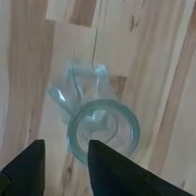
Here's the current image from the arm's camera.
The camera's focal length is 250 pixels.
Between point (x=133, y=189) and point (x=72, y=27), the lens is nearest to point (x=133, y=189).
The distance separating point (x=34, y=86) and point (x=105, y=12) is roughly 9.7cm.
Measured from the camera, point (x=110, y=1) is 23.9cm away.
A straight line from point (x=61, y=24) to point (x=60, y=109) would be 8.3cm long.
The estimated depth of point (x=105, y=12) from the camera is 24.0cm.
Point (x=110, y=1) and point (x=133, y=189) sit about 20.5cm from each other.
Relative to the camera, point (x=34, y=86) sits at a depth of 24.3cm.
